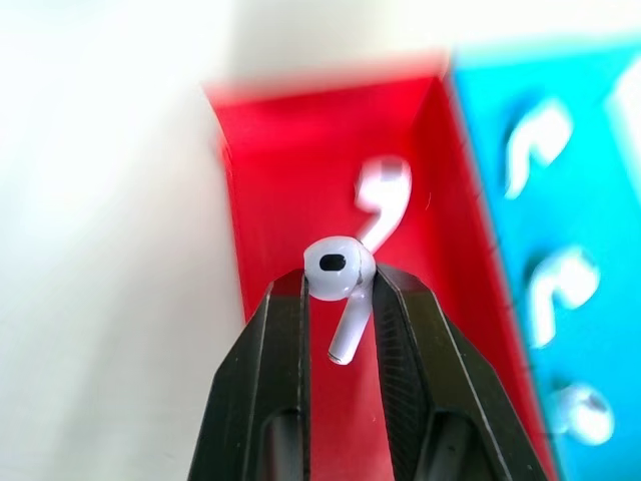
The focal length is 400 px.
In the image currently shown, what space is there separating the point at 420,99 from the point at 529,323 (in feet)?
0.296

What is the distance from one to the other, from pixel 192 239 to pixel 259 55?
0.087 metres

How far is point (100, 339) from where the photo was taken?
0.463 feet

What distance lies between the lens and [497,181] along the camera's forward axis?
6.02 inches

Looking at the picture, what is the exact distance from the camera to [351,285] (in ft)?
0.312

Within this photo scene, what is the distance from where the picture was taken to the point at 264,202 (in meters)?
0.155

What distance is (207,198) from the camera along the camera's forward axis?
0.156m

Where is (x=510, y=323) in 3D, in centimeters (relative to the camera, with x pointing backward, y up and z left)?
(-12.0, -2.6, -5.9)

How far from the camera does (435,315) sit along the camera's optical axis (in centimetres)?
7.0

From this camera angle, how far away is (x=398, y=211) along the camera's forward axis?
0.487ft

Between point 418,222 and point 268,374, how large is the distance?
0.344 ft

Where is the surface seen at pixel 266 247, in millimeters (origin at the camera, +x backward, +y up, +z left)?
(-151, -3, 19)

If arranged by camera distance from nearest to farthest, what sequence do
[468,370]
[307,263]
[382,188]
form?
[468,370]
[307,263]
[382,188]

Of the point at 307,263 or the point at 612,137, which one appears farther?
the point at 612,137

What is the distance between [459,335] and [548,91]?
0.139 metres

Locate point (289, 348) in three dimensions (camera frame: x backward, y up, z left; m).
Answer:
(-0.065, -0.018, 0.004)

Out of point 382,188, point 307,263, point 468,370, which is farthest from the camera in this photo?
point 382,188

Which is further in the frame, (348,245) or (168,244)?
(168,244)

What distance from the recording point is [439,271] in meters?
0.147

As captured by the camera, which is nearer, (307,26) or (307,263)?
(307,263)

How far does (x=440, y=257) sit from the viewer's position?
0.485ft

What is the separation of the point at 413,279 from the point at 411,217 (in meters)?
0.070
